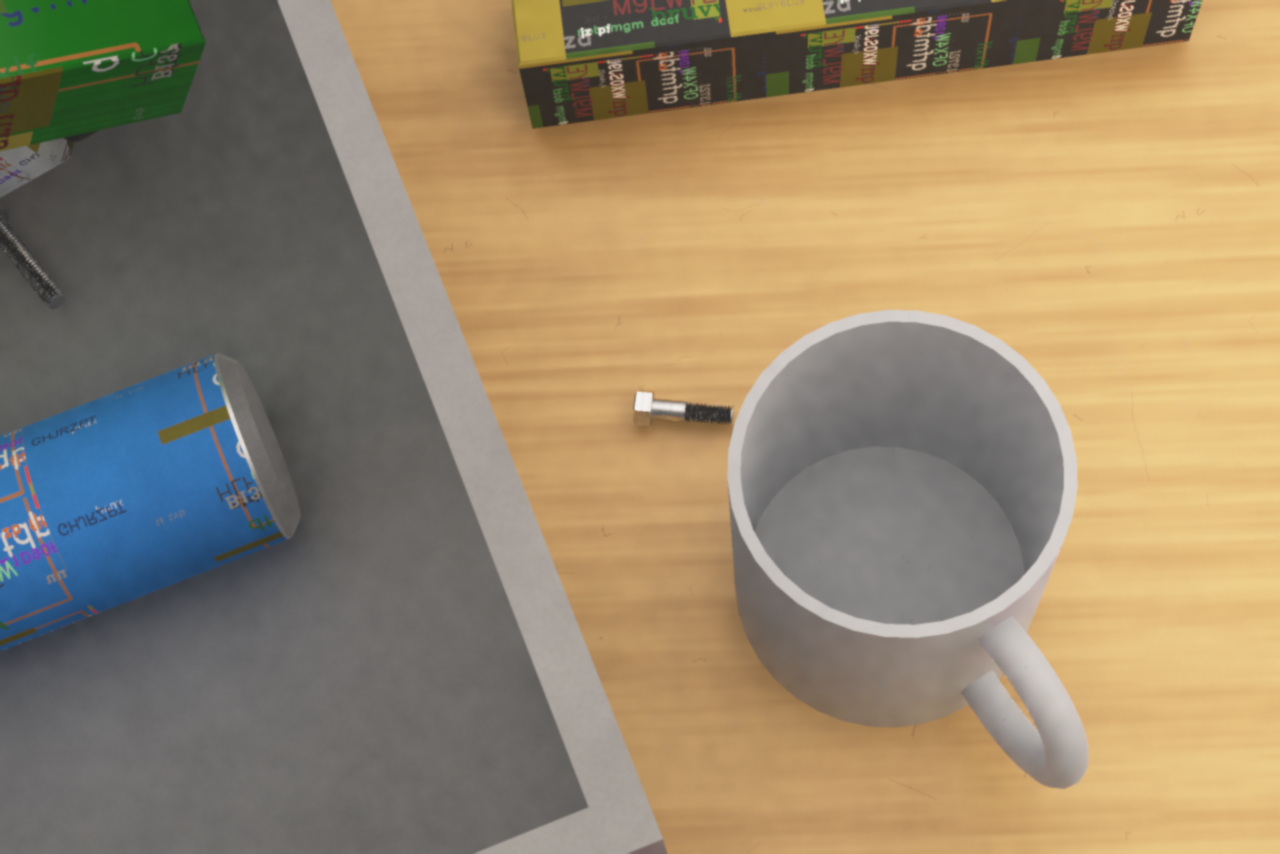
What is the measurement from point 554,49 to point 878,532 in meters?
0.162

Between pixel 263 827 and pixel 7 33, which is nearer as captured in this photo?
pixel 7 33

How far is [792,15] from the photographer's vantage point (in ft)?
1.977

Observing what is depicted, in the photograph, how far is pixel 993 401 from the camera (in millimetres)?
533

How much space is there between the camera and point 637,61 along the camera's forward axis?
60.9 cm

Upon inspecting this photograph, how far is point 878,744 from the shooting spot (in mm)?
567

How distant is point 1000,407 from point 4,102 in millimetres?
253

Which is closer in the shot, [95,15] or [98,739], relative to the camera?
[95,15]

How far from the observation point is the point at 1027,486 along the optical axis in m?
0.548

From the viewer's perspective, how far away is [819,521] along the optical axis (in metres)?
0.585

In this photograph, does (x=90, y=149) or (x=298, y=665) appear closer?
(x=298, y=665)

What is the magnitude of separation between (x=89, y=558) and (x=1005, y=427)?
9.23 inches

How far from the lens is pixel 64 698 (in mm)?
582

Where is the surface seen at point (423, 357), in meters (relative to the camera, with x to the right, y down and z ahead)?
(-0.038, -0.012, 0.374)

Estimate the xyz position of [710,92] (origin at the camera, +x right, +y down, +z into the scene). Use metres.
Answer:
(0.021, -0.098, 0.630)

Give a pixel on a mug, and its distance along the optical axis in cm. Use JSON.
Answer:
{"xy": [907, 529], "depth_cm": 58.3}

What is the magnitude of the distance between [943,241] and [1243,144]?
0.302 feet

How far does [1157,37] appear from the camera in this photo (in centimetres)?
63.0
